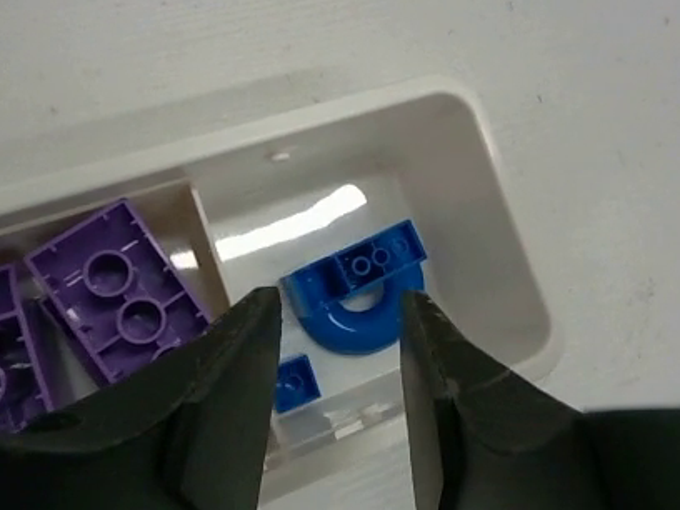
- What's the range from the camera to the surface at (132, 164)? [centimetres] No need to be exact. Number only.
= 18
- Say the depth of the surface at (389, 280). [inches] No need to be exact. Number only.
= 9
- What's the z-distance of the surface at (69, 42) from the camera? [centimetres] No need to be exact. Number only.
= 24
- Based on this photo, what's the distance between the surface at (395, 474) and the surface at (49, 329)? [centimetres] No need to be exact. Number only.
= 13
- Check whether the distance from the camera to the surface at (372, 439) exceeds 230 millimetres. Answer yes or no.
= No
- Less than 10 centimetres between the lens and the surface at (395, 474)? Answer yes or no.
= No
